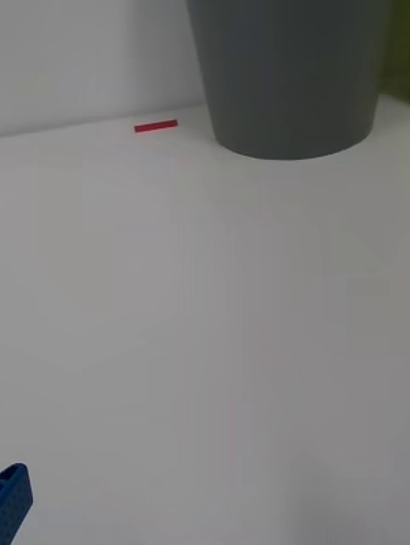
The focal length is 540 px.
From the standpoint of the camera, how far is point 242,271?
0.356 m

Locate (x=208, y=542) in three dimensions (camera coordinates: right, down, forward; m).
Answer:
(0.001, 0.105, 0.200)

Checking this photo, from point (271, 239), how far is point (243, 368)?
129mm

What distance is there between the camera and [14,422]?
269 millimetres

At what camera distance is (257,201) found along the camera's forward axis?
430 millimetres

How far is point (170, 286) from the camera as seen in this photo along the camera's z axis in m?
0.351

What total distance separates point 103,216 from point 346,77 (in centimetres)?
22.6

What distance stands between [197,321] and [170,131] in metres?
0.305

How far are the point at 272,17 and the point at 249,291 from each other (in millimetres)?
216

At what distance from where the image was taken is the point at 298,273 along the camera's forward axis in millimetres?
345

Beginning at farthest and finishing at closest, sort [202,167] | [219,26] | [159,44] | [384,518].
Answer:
[159,44] → [202,167] → [219,26] → [384,518]

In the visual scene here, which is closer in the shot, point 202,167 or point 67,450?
point 67,450

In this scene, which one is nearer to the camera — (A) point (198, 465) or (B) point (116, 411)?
(A) point (198, 465)

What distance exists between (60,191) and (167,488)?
0.324 meters

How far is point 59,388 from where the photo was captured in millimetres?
286

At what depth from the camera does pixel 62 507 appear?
0.223m

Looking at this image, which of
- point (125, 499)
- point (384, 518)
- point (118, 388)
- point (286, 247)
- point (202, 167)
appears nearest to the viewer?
point (384, 518)

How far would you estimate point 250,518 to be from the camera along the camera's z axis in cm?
20.7

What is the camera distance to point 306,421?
24.4 centimetres

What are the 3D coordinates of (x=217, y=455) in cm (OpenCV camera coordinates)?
(0.6, 8.2, 23.5)

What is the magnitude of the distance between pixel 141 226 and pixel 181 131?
182 mm

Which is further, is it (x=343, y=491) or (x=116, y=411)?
(x=116, y=411)

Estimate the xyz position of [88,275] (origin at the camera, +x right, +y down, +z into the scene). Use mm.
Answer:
(-79, 3, 373)
